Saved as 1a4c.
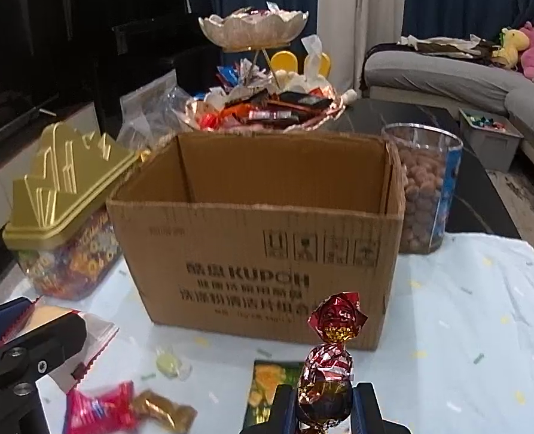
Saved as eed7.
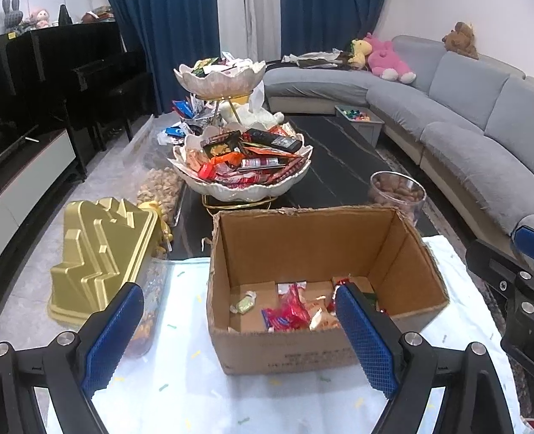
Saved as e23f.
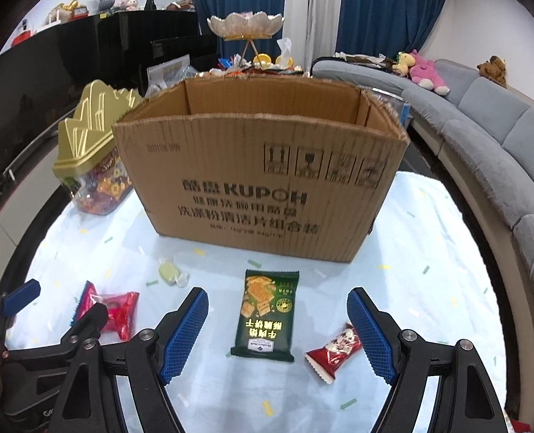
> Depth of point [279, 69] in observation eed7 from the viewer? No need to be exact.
Point [279, 69] in observation eed7 sits about 174 centimeters away.
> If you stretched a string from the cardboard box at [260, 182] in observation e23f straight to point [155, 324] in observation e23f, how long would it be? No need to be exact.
Estimated: 16 centimeters.
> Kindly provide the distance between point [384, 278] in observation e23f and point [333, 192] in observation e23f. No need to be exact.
Looks like 13 centimeters.
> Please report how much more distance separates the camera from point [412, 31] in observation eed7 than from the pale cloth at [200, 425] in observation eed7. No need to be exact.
161 centimeters, approximately.
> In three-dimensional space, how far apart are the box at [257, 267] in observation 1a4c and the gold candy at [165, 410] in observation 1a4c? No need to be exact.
About 14 centimeters.
